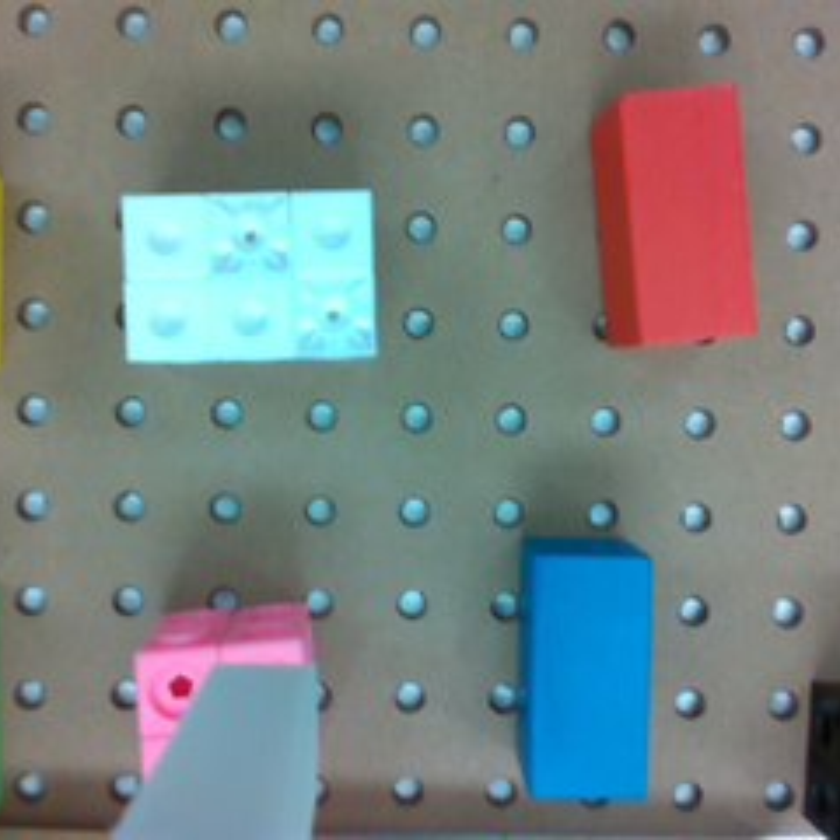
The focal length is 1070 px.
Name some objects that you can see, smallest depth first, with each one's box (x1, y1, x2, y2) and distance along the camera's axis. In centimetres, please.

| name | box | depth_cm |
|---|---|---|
| pink block | [136, 609, 231, 735] | 24.2 |
| red block | [592, 84, 756, 346] | 24.9 |
| pink block | [220, 602, 315, 665] | 25.0 |
| blue block | [518, 539, 651, 798] | 25.3 |

